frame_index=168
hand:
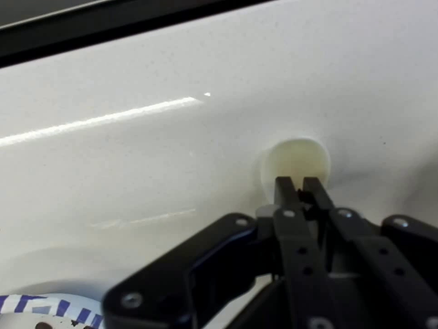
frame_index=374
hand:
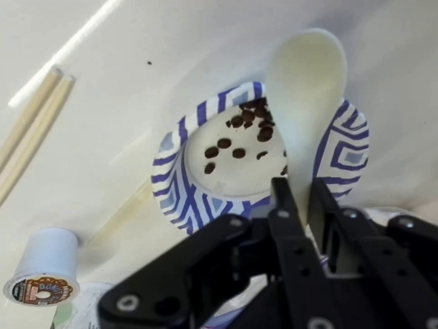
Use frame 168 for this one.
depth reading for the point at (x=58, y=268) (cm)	22
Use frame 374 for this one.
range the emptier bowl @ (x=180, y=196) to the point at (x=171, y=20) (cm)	11
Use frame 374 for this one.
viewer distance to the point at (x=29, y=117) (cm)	21
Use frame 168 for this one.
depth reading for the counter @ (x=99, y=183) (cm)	19
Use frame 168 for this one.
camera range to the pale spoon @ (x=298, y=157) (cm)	17
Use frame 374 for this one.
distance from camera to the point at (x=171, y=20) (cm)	18
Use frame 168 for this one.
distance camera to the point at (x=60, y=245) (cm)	21
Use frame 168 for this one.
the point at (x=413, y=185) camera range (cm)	18
